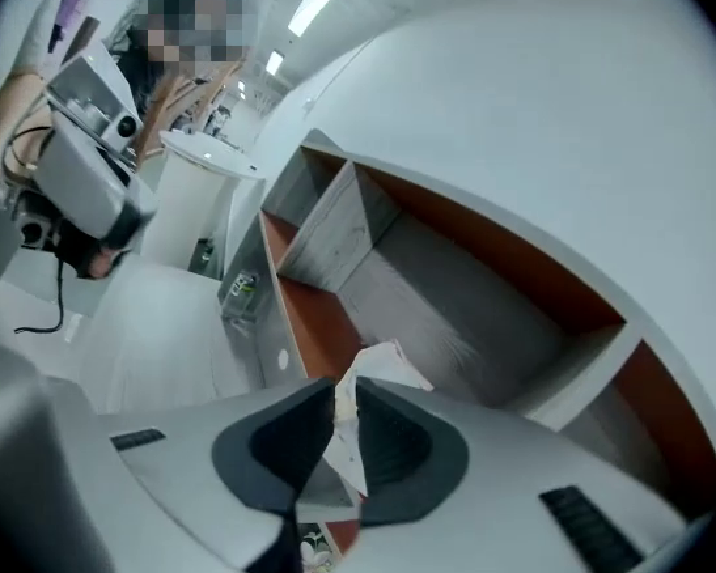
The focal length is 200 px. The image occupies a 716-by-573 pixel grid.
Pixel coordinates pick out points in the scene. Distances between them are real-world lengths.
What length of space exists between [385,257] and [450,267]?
0.368ft

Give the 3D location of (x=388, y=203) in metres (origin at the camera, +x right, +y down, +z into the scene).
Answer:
(0.050, -0.134, 0.299)

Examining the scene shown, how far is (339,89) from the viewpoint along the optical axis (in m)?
0.759

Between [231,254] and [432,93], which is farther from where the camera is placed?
[231,254]

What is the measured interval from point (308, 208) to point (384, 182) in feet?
1.207

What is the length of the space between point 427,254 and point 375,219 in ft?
0.335

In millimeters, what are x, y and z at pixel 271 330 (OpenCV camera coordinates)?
(-235, 123, 507)

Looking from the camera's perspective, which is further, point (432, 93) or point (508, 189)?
point (432, 93)

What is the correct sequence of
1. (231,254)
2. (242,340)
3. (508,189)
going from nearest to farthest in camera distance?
(508,189) → (242,340) → (231,254)

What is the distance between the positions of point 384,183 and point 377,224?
3.40 inches

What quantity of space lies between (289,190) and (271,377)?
502 millimetres

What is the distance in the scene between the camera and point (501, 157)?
0.223 m

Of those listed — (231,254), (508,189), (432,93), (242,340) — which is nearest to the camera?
(508,189)

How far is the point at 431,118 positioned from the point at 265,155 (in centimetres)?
174.4

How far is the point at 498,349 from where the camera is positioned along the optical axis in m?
0.191

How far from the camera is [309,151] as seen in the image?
413 millimetres

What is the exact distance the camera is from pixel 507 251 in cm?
13.4

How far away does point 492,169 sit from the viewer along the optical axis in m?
0.231

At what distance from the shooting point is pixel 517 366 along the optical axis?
171mm

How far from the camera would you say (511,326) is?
18.7 centimetres

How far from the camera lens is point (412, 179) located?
15.9cm

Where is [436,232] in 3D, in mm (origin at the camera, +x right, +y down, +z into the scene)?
(118, -80, 275)

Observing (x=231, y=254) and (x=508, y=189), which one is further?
(x=231, y=254)
